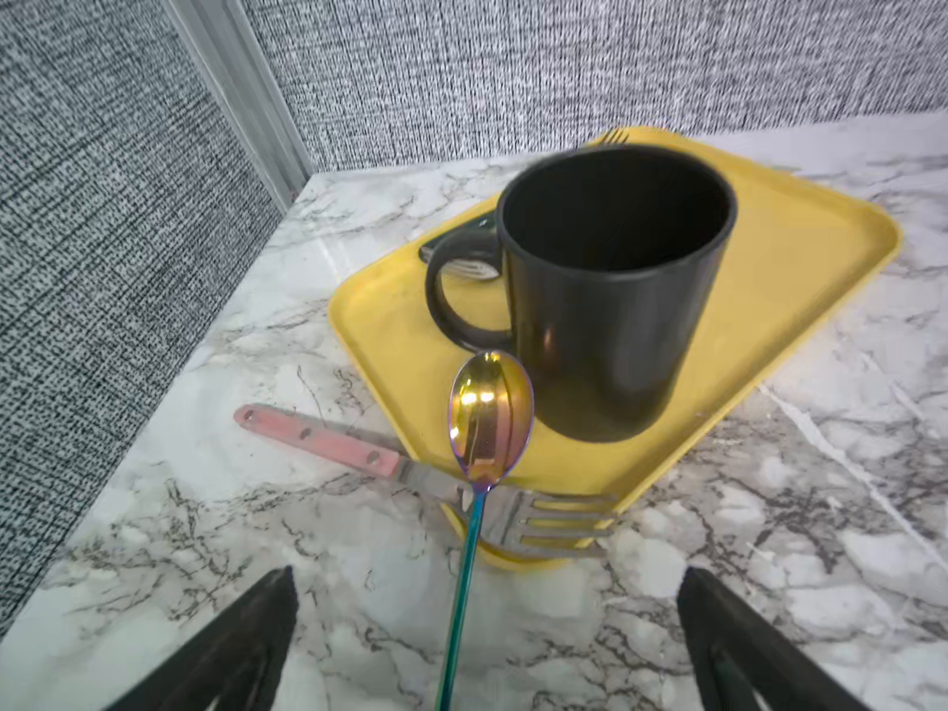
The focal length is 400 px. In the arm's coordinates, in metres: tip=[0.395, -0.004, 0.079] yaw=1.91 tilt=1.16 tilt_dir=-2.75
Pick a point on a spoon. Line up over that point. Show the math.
Spoon: pixel (489, 401)
Where the gripper would land: (504, 631)
Error right in the picture: about 0.000 m
Error up in the picture: about 0.074 m
Picture right, in the arm's axes = (cos(yaw), sin(yaw)) = (cos(1.91), sin(1.91)) = (-0.333, 0.943)
Picture up, in the arm's axes = (-sin(yaw), cos(yaw)) = (-0.943, -0.333)
Move = error right * picture right + error up * picture up = 0.000 * (-0.333, 0.943) + 0.074 * (-0.943, -0.333) = (-0.070, -0.025) m
New position = tip + move = (0.395, -0.004) + (-0.070, -0.025) = (0.325, -0.029) m
Distance to move = sqrt((-0.070)^2 + (-0.025)^2) = 0.074 m
Lined up before the move (within 0.02 m)? 0.074 >= 0.02, so no
